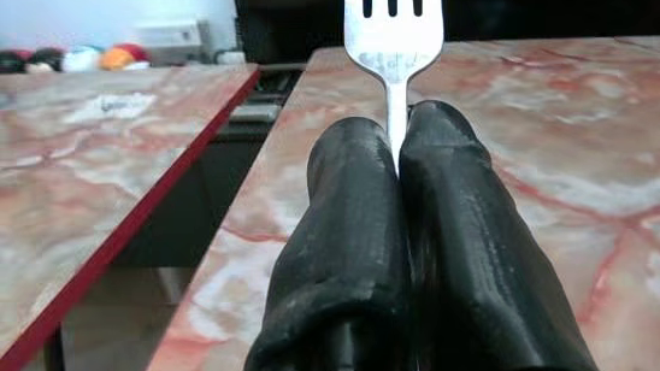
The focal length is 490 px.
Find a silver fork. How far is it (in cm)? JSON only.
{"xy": [392, 46], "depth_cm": 11.3}
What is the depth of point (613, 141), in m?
0.483
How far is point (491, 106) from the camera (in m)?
0.577
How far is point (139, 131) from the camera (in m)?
0.593
